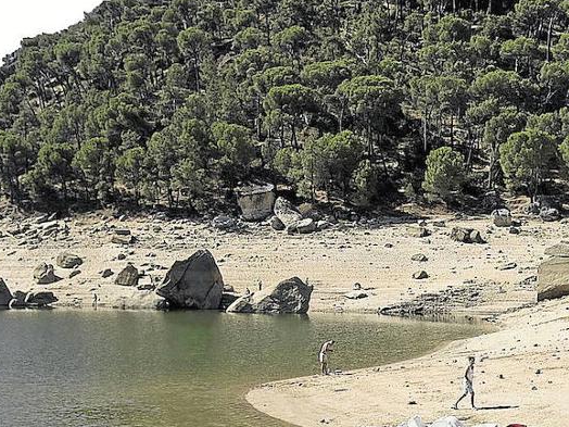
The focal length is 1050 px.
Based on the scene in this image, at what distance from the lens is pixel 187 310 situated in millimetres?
62524

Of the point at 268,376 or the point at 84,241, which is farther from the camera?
the point at 84,241

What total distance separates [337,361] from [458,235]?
106ft

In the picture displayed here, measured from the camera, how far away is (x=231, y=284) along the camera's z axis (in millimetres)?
67564

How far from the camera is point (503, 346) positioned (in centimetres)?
3857

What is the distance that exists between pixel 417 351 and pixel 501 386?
1078cm

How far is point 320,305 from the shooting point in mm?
59797

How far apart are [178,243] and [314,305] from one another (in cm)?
2025

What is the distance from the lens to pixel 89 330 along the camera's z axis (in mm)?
53703

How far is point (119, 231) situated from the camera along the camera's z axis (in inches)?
3220

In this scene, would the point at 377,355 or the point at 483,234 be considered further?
the point at 483,234

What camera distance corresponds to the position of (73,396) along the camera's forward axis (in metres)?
33.9

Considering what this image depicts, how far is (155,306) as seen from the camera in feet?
209

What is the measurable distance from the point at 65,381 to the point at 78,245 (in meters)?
44.5

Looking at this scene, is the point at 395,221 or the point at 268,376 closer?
the point at 268,376

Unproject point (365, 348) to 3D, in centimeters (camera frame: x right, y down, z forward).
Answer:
(330, 551, 4266)

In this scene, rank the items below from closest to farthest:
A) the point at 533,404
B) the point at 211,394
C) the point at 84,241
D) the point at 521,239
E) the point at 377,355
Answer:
1. the point at 533,404
2. the point at 211,394
3. the point at 377,355
4. the point at 521,239
5. the point at 84,241

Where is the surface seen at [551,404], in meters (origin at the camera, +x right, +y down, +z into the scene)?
(6.98, 5.03, 26.80)

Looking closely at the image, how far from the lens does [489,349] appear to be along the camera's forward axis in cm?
3839

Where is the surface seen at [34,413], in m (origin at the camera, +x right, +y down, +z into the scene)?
(-7.17, 5.80, 31.32)

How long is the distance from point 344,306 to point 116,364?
2036 cm

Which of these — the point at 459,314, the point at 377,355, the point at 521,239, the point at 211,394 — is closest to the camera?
the point at 211,394

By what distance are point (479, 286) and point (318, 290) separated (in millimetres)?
10415
